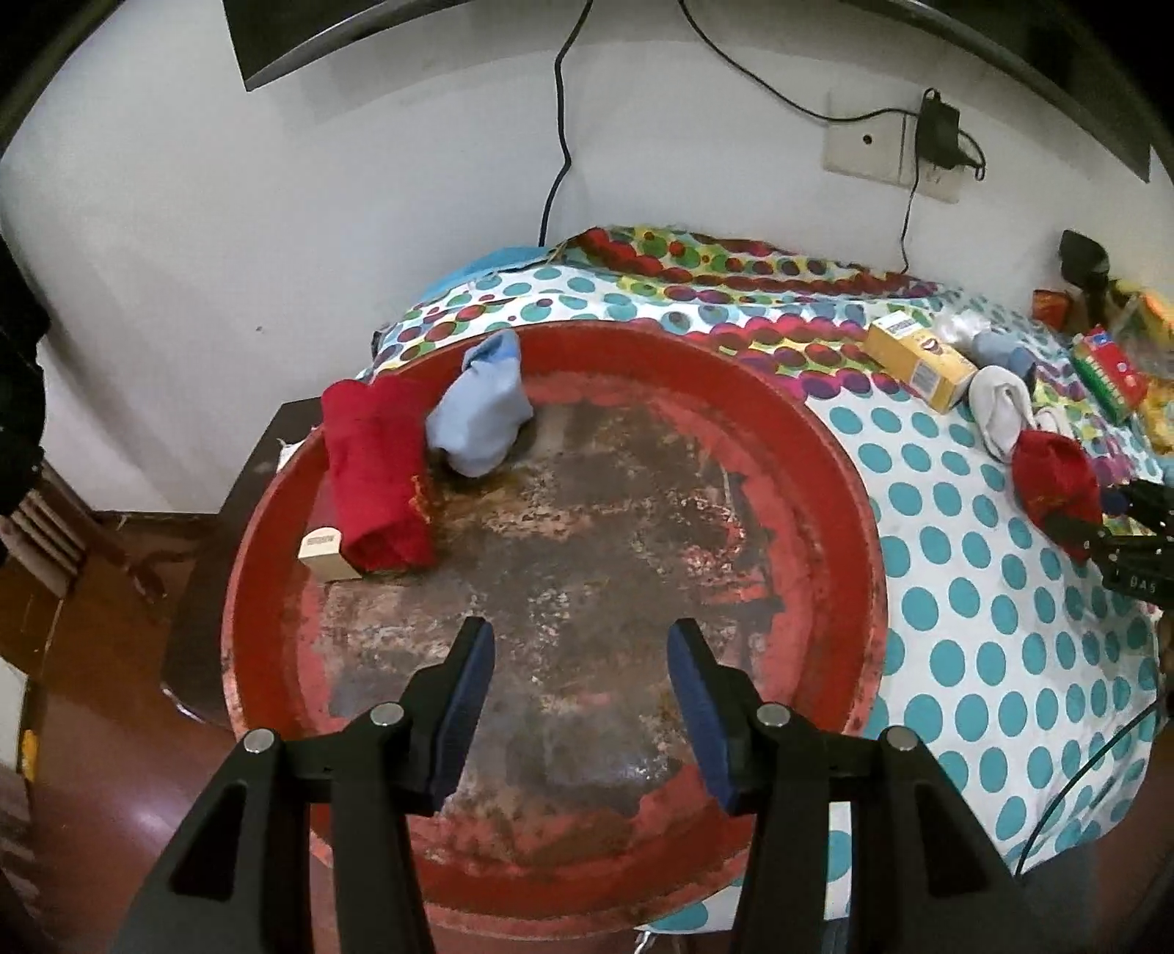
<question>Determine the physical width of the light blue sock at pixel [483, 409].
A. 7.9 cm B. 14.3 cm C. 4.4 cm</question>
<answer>C</answer>
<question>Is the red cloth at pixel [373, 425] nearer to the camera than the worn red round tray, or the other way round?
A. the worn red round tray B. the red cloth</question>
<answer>B</answer>
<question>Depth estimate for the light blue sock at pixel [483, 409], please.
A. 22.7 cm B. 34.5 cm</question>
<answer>A</answer>
